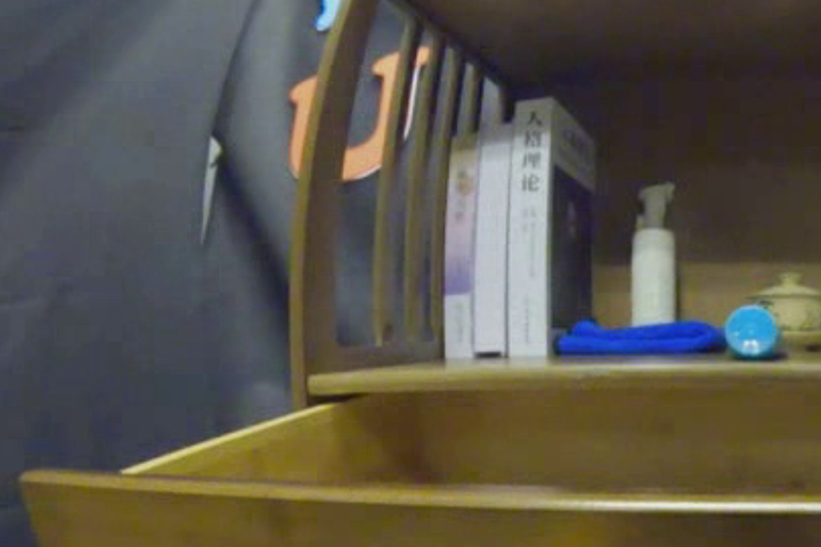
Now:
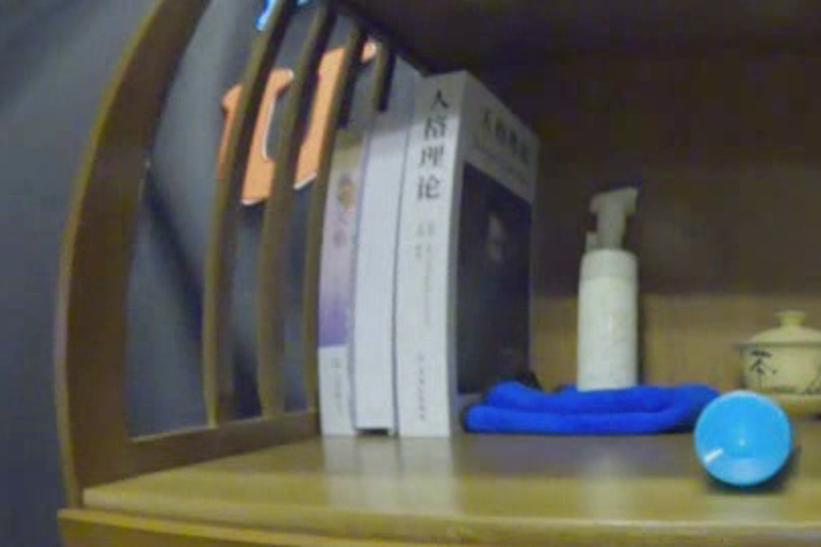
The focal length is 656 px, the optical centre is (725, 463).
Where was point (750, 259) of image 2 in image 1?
[761, 236]
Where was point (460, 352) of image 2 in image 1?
[553, 299]
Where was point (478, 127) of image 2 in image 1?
[561, 138]
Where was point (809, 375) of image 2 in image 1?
[802, 318]
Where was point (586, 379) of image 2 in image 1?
[638, 320]
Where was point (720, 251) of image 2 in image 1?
[737, 228]
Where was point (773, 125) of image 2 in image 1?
[778, 132]
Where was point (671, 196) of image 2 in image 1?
[700, 186]
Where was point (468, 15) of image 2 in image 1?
[542, 45]
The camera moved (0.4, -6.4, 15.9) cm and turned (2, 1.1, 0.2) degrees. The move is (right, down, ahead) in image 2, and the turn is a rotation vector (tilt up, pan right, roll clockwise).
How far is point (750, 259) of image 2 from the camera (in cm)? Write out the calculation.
Same point in image 1: (761, 236)
Lens distortion: too large to triangulate
Depth by eye ≈ 50.2 cm
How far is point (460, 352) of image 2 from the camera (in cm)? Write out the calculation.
Same point in image 1: (553, 299)
Lens distortion: too large to triangulate
Depth by eye ≈ 38.7 cm
